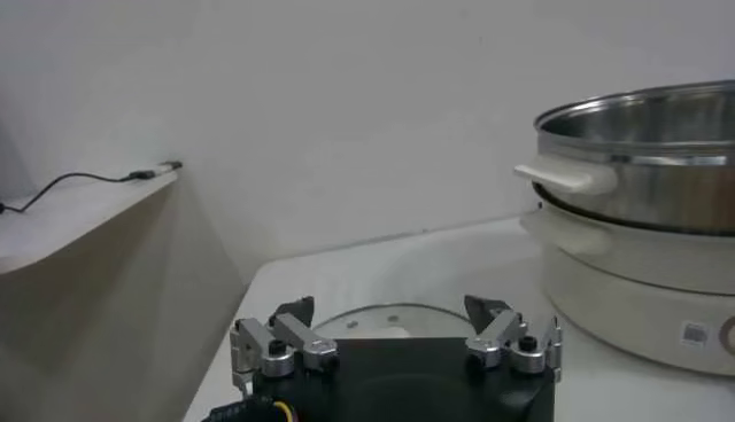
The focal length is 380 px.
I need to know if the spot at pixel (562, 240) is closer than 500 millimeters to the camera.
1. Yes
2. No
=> 1.
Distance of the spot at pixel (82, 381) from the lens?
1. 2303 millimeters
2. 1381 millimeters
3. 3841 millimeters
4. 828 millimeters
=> 4.
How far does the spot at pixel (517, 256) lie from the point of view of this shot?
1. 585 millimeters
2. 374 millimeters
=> 1.
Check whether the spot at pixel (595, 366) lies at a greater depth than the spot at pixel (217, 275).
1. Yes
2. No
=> 2.
